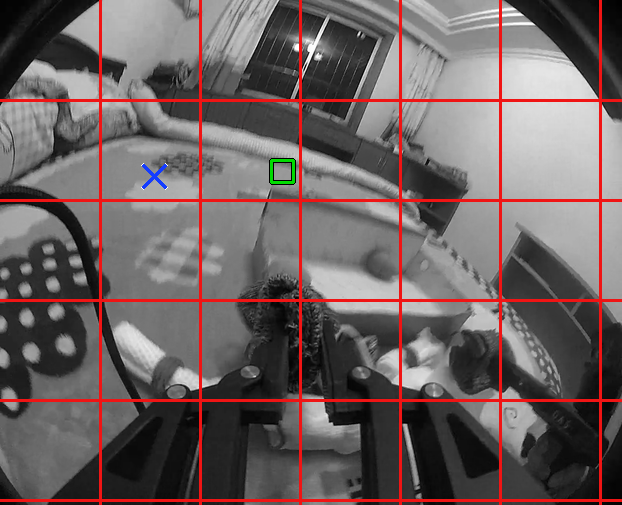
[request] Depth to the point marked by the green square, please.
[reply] 82.0 centimeters
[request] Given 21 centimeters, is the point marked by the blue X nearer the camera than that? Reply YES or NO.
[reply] NO
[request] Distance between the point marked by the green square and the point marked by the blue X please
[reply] 48.4 centimeters
